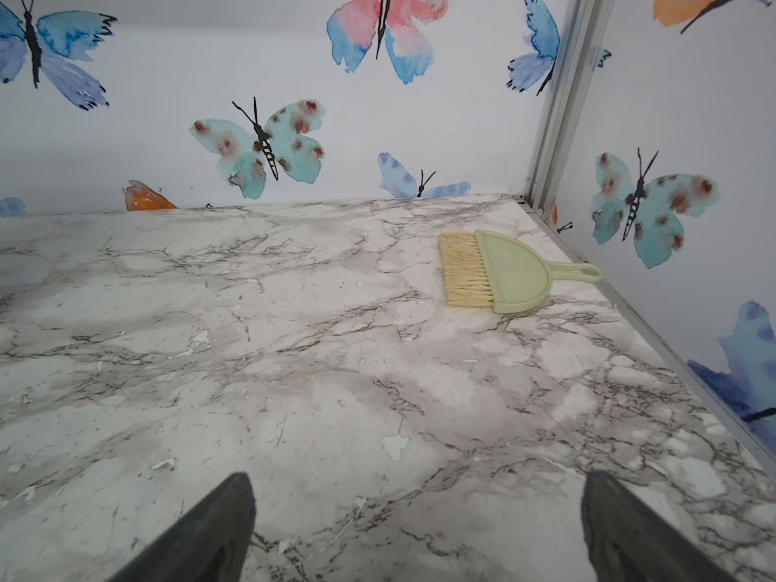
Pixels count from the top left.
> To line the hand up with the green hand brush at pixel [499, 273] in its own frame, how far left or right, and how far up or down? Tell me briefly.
Shift 8.2 cm right and 3.3 cm down.
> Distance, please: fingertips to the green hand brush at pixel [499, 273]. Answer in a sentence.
From the fingertips, the distance to the green hand brush at pixel [499, 273] comes to 25.1 cm.
